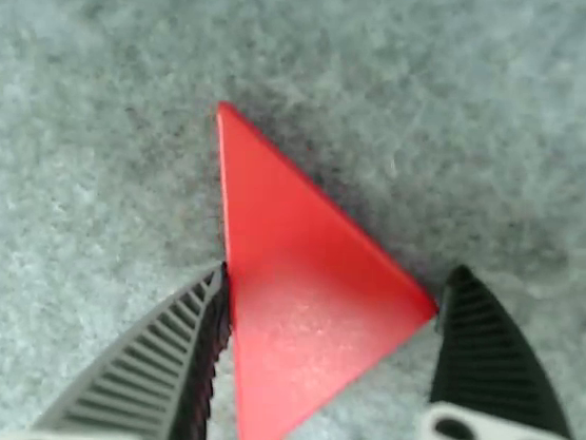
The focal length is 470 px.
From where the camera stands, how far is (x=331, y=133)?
0.10m

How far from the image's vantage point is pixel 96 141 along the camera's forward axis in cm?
10.5

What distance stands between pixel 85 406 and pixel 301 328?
1.93 inches

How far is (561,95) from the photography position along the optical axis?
0.332 feet

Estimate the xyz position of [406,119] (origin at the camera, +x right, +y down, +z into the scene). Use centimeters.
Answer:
(2.4, -2.2, 10.3)

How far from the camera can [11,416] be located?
13.2 cm

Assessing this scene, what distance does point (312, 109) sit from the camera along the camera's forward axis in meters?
0.10

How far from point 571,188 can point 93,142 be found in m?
0.11

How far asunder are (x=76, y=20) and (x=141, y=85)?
18 millimetres

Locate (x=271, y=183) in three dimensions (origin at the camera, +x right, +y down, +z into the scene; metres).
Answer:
(-0.005, -0.008, 0.102)

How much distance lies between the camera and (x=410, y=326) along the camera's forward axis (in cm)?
11.0

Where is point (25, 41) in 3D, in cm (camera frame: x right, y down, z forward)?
(-5.6, -3.7, 9.8)

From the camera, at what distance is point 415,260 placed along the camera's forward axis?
11.4cm

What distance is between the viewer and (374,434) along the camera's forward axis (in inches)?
5.14

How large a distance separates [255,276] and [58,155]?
0.172ft

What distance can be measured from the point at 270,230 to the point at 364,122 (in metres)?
0.03

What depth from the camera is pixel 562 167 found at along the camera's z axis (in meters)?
0.11

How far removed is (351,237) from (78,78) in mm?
68

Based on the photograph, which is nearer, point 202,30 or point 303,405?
point 202,30
